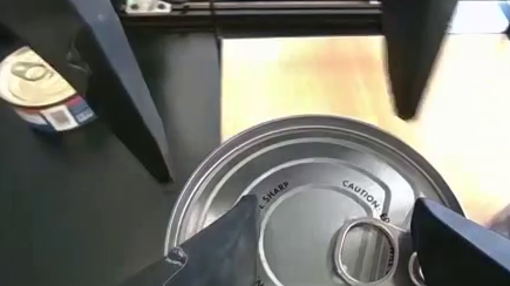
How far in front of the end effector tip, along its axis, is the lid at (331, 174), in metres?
About 0.013 metres along the axis.
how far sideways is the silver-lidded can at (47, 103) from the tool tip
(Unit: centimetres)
Something like 21.5 centimetres left.
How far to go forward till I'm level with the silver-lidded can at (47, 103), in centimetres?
Around 19.2 centimetres to go.
